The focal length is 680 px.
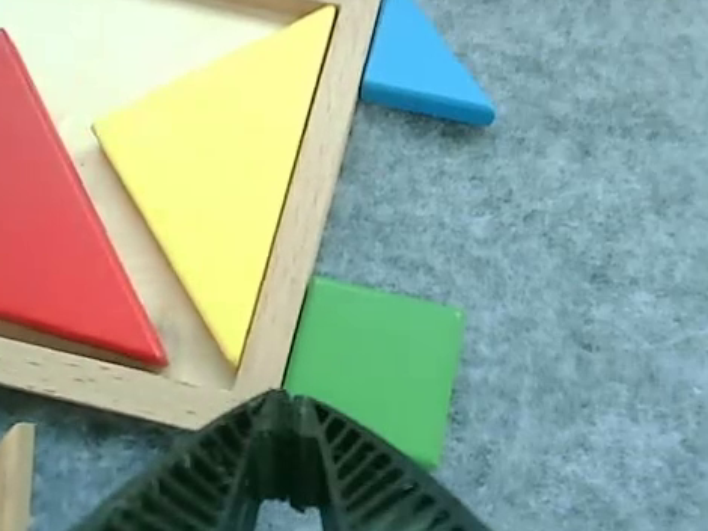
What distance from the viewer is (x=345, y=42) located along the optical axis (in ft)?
0.574

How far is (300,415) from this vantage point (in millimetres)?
114

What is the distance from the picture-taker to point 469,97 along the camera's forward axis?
0.564 ft

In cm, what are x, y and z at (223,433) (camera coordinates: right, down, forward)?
(-2.1, 2.7, 10.7)

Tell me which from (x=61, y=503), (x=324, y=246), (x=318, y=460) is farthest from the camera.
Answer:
(x=324, y=246)

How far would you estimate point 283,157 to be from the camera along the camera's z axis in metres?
0.163

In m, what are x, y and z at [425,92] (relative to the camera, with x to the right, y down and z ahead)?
(0.018, -0.043, 0.172)

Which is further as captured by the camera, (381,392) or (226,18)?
(226,18)

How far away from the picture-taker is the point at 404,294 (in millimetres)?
163

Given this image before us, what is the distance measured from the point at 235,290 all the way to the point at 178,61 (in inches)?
2.63

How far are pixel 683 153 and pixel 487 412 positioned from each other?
87 mm

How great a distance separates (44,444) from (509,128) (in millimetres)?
136

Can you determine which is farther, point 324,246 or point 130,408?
point 324,246

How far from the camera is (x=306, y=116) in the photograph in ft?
0.552

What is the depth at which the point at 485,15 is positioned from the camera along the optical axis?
191 millimetres

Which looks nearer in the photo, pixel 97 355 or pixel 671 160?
pixel 97 355

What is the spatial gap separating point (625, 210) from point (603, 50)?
4.8 cm

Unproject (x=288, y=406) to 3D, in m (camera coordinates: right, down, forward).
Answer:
(-0.011, 0.024, 0.116)

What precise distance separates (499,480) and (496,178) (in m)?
0.074

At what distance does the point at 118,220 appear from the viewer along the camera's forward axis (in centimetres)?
16.0

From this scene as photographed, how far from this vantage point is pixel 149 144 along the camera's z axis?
6.32 inches

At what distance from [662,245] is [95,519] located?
14.4 cm

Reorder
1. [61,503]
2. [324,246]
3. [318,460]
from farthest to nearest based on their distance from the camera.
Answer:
[324,246] > [61,503] > [318,460]
